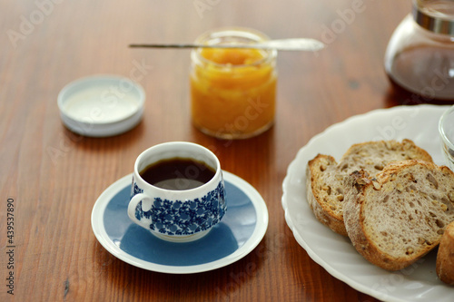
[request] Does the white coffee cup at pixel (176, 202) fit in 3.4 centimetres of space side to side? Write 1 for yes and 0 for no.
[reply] 0
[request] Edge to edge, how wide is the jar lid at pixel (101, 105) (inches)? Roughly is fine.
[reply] Roughly 3 inches.
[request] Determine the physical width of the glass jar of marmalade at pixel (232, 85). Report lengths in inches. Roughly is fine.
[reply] Around 3 inches across.
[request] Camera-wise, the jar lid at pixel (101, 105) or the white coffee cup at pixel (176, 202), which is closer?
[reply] The white coffee cup is nearer the lens.
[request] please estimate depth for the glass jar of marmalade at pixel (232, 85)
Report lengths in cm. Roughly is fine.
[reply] 87 centimetres or so.
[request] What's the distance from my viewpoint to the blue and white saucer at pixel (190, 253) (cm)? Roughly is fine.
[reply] Estimated at 74 centimetres.
